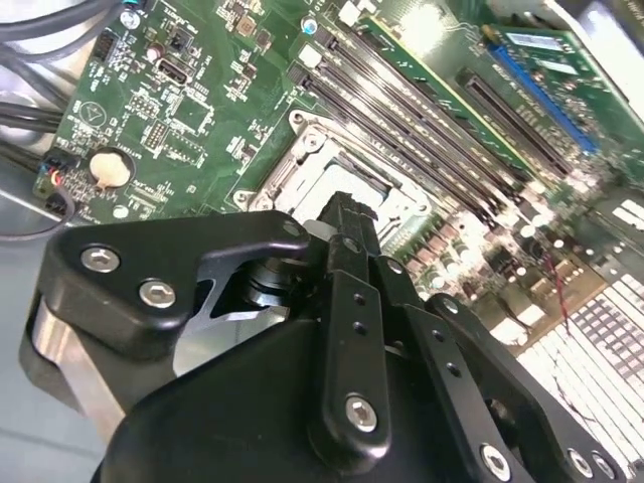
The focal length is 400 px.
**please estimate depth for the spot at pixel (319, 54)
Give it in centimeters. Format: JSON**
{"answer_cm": 18.0}

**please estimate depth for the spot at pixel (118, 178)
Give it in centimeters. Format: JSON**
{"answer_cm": 21.2}

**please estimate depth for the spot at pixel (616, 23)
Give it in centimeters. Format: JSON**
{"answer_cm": 13.4}

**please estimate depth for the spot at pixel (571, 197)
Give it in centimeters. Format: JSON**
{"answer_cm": 25.2}

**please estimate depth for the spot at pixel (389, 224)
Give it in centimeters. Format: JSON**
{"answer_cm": 24.4}

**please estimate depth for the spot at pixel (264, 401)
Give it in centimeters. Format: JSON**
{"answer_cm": 6.5}

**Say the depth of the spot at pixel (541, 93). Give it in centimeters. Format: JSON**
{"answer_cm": 20.3}

